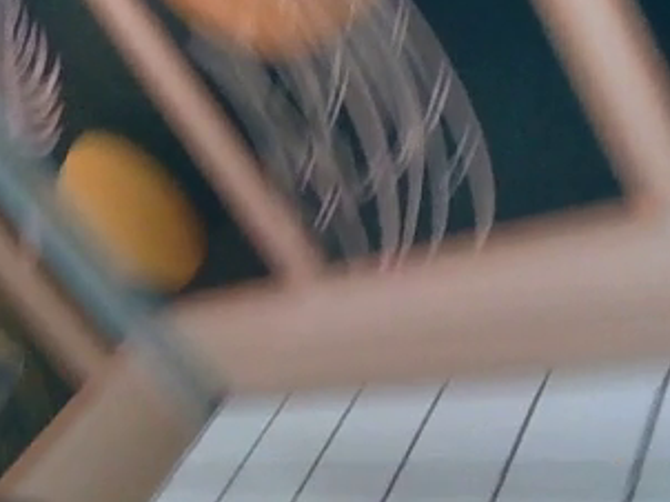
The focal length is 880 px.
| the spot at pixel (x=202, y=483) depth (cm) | 84.7 |
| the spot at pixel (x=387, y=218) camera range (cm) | 72.2 |
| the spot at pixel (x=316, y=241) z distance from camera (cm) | 78.1 |
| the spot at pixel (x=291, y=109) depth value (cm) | 69.8 |
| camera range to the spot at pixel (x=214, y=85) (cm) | 72.1 |
